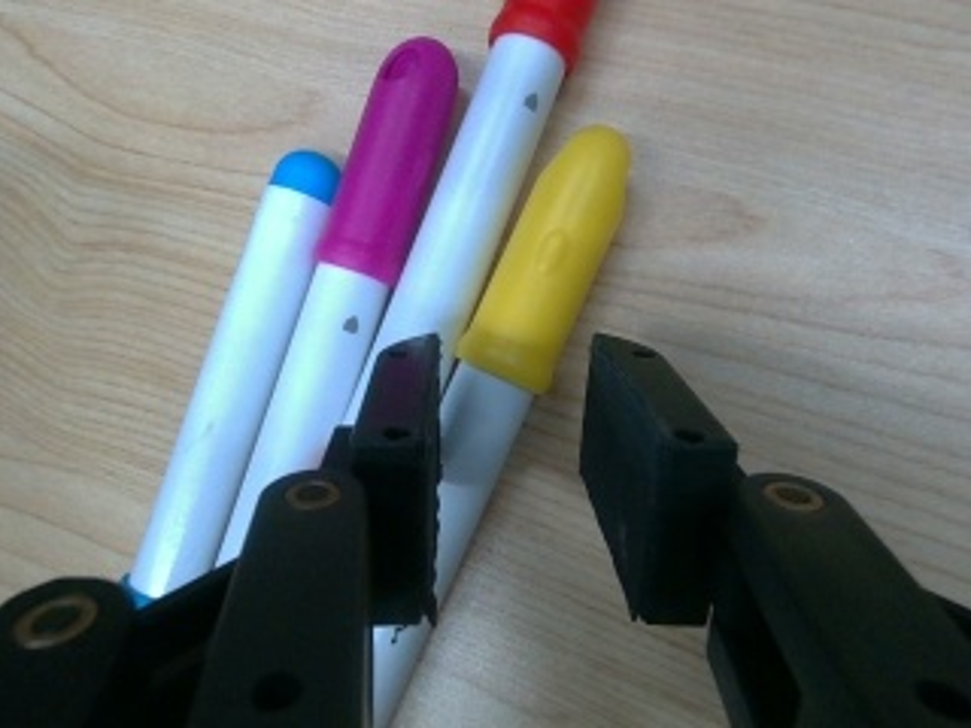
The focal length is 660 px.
I'm about to grab the yellow-capped marker at <541, 283>. How wide is it? Use mm. Leave out the unit.
Answer:
16
Sanity check: how long is the yellow-capped marker at <541, 283> really? Use mm. Leave out the unit.
Answer:
47
what depth is the yellow-capped marker at <541, 283> at
Use mm. Leave out the unit.
Answer:
111
